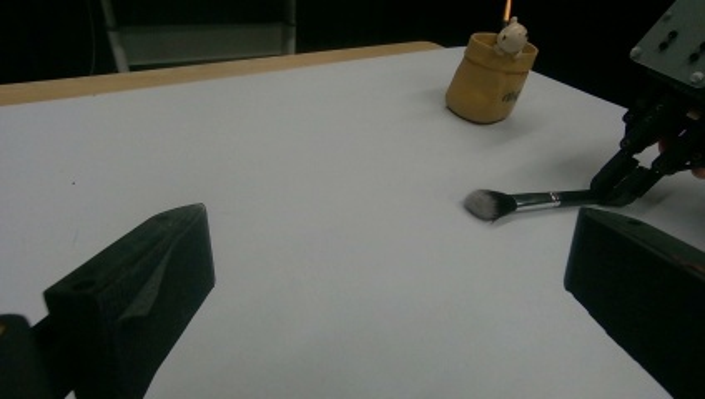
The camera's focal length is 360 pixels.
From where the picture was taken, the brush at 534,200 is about 11 inches away.
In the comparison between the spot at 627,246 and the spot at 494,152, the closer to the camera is the spot at 627,246.
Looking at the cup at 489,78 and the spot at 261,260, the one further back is the cup at 489,78.
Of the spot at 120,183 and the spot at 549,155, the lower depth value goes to the spot at 120,183.
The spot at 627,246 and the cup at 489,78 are 13 inches apart.
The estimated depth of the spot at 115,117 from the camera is 12 inches.
